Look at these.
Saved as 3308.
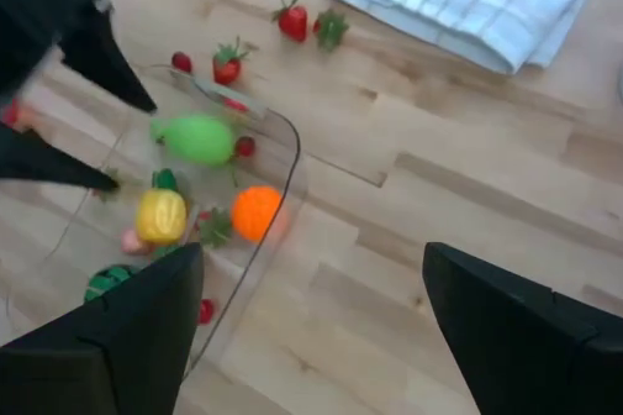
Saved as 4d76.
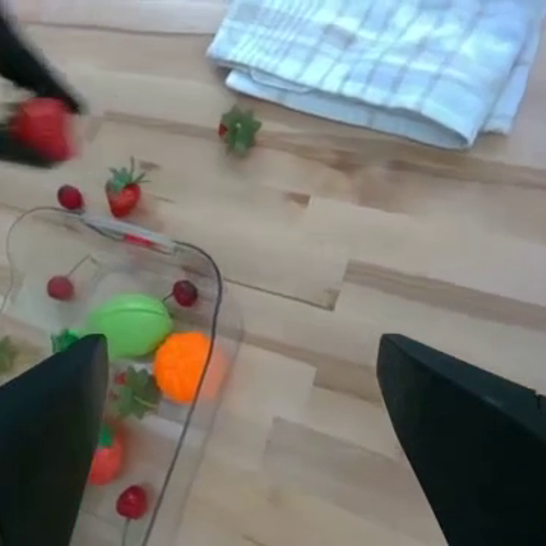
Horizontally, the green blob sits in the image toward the left.
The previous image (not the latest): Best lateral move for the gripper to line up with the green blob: left.
